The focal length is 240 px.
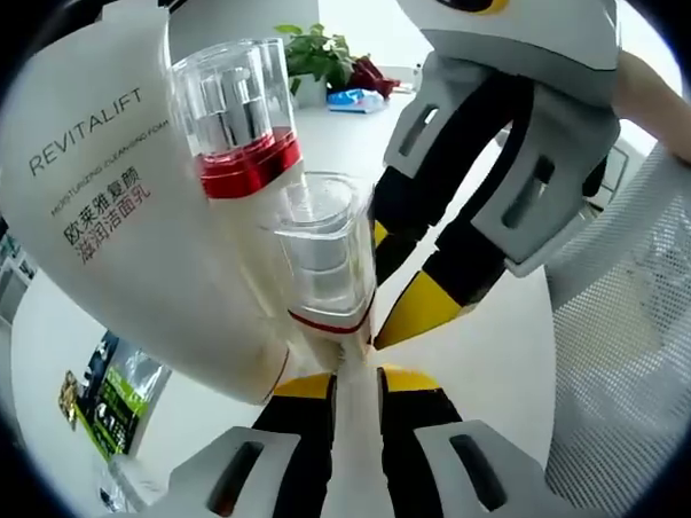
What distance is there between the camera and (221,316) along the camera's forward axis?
0.226 feet

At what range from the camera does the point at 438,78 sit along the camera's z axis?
0.249 ft

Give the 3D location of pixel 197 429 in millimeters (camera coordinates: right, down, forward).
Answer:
(-102, 116, 112)

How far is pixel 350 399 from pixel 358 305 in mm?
92

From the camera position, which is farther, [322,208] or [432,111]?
[432,111]

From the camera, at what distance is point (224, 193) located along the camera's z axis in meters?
0.068

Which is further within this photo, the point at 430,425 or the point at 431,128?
the point at 431,128

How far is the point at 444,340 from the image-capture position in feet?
0.498

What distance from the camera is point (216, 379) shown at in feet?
0.236

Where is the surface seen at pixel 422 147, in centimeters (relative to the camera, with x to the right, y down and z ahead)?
(3.0, -4.4, 8.5)

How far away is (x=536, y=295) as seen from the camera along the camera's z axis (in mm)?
165

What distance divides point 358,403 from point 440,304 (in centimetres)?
9.3

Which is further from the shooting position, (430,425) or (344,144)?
(344,144)

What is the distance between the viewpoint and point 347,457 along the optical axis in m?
0.105

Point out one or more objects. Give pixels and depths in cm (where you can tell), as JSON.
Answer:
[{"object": "red-collared pump bottle", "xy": [234, 119], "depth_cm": 6.1}, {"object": "small clear-capped bottle", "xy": [321, 251]}, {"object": "white REVITALIFT tube", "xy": [94, 199]}, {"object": "potted plant", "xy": [320, 56], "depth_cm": 57.7}]

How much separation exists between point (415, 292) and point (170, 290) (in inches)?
3.06

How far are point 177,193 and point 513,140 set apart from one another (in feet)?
0.328

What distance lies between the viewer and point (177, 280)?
5.2cm
